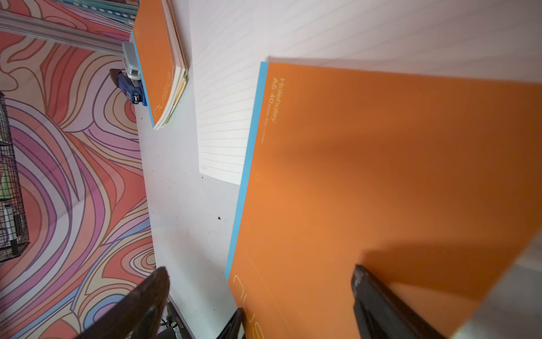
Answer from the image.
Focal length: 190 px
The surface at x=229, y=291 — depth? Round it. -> I'd say 25cm.
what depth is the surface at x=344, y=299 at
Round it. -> Depth: 11cm.
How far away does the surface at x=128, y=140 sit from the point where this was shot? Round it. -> Maybe 66cm.
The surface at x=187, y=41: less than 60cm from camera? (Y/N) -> Y
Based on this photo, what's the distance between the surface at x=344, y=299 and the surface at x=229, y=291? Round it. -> My estimate is 18cm.
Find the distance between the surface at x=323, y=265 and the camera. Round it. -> I'd estimate 12cm.
